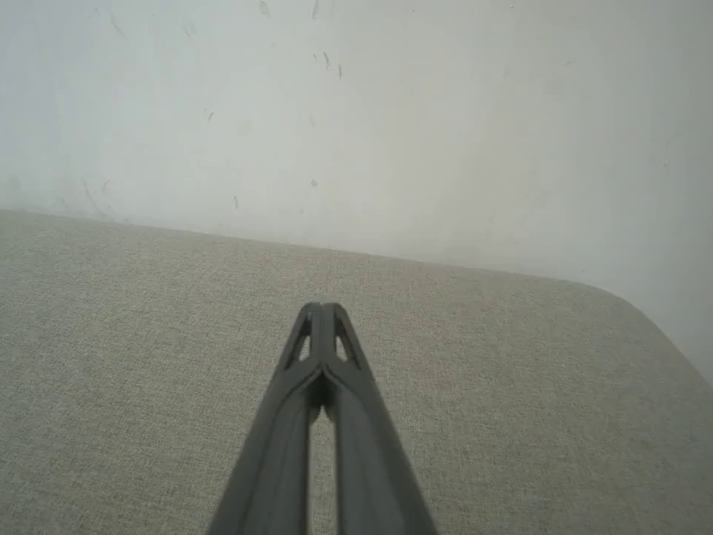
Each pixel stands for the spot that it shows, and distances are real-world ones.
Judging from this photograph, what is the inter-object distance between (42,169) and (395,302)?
0.627m

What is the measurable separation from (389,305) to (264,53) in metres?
0.348

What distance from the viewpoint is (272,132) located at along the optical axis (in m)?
0.501

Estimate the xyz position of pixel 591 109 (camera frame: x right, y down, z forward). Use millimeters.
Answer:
(280, -189, 456)

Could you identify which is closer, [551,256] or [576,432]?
[576,432]

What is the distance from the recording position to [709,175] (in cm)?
48.8

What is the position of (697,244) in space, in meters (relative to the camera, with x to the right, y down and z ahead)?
(0.479, -0.032, 0.543)

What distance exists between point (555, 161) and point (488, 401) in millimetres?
353

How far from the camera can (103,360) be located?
10.10 inches

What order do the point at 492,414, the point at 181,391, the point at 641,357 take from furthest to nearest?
the point at 641,357 → the point at 492,414 → the point at 181,391

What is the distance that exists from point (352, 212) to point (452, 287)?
208mm

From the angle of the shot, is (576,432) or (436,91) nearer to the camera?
(576,432)

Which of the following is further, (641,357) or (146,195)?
(146,195)

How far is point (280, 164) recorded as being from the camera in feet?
1.724

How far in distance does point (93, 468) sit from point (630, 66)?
620mm

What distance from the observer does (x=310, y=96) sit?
1.545 ft

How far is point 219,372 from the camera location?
26.5cm

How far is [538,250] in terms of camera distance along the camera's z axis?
56.8 centimetres

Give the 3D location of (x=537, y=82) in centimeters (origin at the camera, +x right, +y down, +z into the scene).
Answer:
(21.1, -21.8, 44.4)

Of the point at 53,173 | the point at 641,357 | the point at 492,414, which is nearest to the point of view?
the point at 492,414

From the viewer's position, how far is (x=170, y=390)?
0.245 meters

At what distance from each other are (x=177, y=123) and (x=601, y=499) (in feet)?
1.978

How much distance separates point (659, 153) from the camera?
0.478 m
